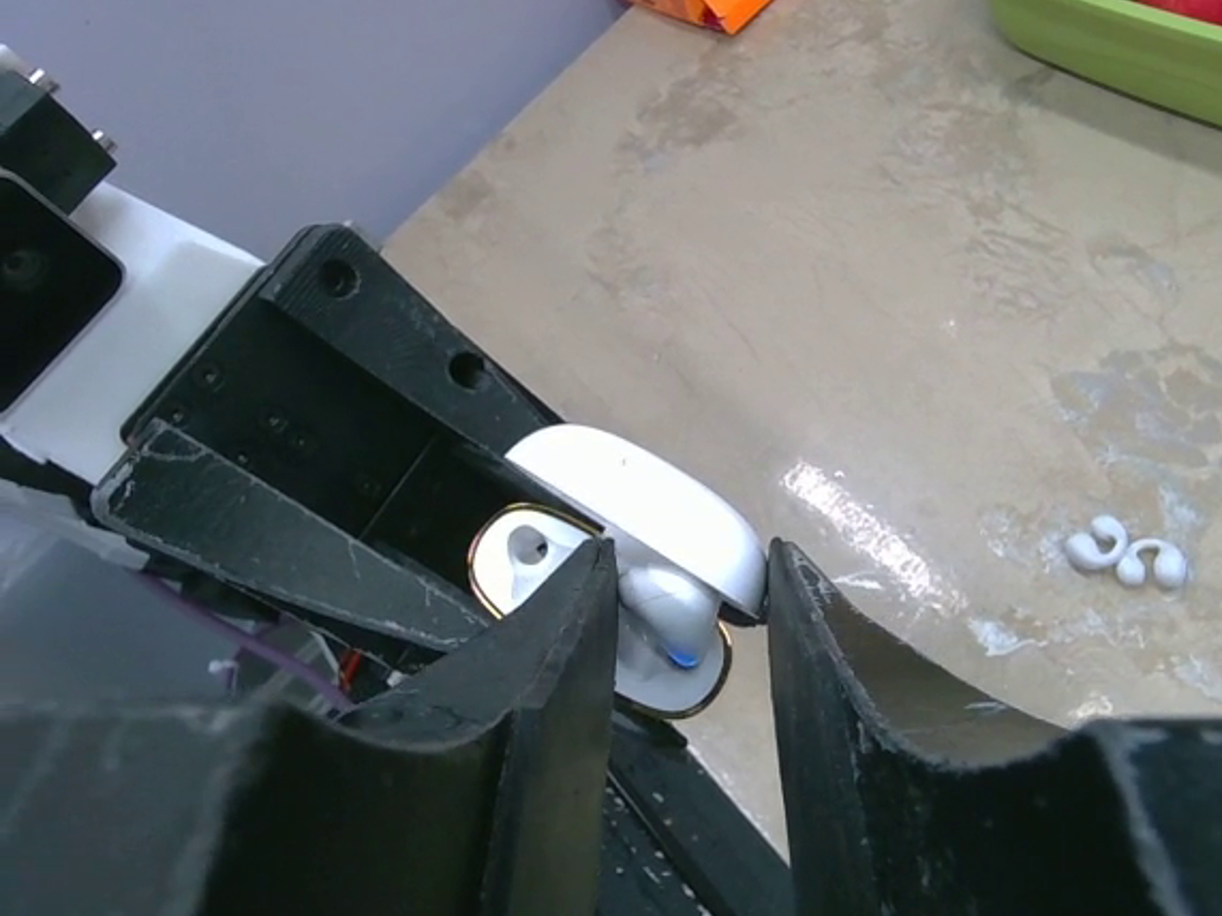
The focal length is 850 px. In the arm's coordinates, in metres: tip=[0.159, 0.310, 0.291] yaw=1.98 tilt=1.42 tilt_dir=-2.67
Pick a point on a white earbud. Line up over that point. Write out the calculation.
White earbud: at (1096, 551)
Where the gripper would land: (693, 559)
Offset right in the picture ≈ 0.096 m
Offset up in the picture ≈ 0.096 m
Picture right, in the arm's axes = (cos(yaw), sin(yaw)) = (cos(1.98), sin(1.98)) = (-0.398, 0.917)
Picture up, in the arm's axes = (-sin(yaw), cos(yaw)) = (-0.917, -0.398)
Move = offset right · picture right + offset up · picture up = 0.096 · (-0.398, 0.917) + 0.096 · (-0.917, -0.398) = (-0.126, 0.050) m
New position = tip + move = (0.159, 0.310) + (-0.126, 0.050) = (0.033, 0.360) m
Length of the move = √((-0.126)² + 0.050²) = 0.136 m
Lined up already (within 0.02 m)? 0.136 ≥ 0.02, so no
